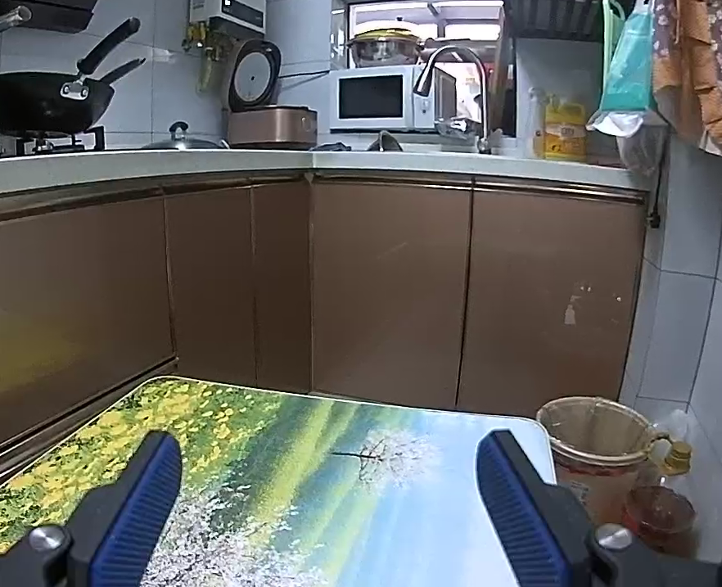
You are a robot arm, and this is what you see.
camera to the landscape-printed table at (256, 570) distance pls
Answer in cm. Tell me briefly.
37.5 cm, roughly.
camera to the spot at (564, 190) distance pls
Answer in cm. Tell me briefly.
116.4 cm, roughly.
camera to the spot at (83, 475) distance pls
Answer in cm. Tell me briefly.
48.0 cm, roughly.
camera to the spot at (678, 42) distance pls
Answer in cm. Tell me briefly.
75.1 cm, roughly.
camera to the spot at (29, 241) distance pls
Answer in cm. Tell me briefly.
57.3 cm, roughly.
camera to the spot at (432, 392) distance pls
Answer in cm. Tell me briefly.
141.4 cm, roughly.
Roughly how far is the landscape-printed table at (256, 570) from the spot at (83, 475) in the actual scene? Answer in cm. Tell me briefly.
~25.1 cm
